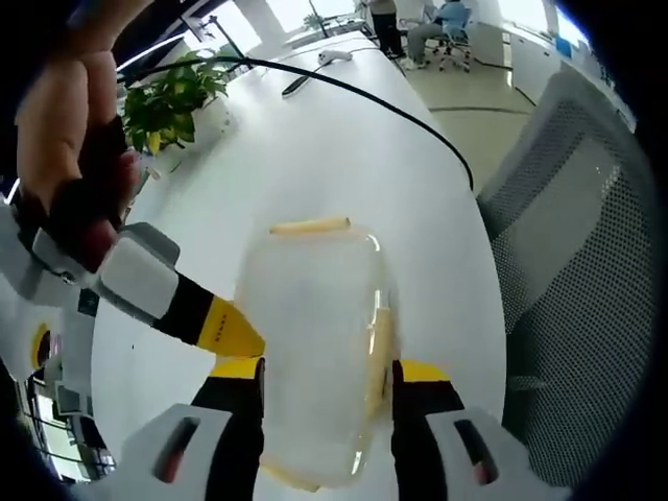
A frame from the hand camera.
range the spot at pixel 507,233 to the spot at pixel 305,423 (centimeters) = 27
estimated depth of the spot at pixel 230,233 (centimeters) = 31
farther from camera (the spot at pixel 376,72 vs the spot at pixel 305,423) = spot at pixel 376,72
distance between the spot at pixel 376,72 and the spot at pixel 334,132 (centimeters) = 29
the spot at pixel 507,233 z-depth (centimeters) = 17
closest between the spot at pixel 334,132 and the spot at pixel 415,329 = spot at pixel 415,329
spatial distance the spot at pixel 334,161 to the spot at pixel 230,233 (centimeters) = 19
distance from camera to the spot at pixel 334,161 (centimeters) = 29
